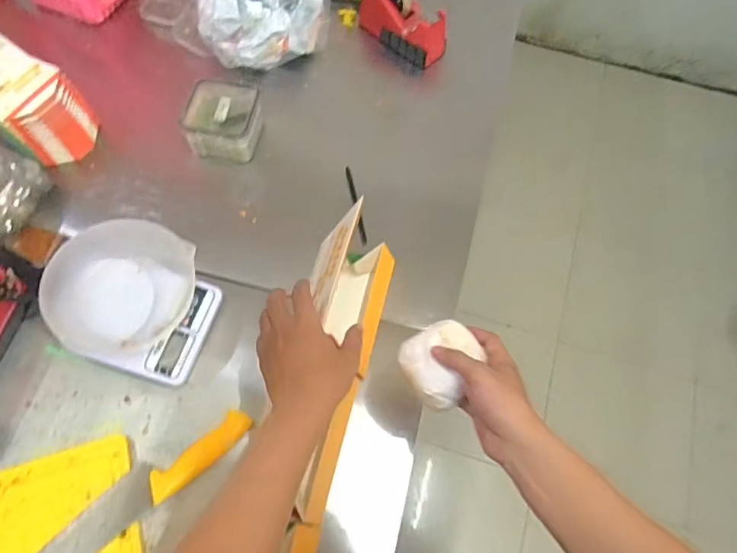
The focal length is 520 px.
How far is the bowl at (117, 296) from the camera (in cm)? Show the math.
Endpoints: (38, 289), (194, 289)
Actual size ≈ 19.9 cm
Size in the image = 194 - 38 = 156 px
Distance = focal length * actual size / size in the image = 520 * 19.9 / 156 = 66.3 cm
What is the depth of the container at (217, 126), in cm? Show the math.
Endpoints: (222, 81), (223, 160)
Actual size ≈ 12.0 cm
Size in the image = sqrt((223 - 222)^2 + (160 - 81)^2) = 79 px
Distance = focal length * actual size / size in the image = 520 * 12.0 / 79 = 79.0 cm
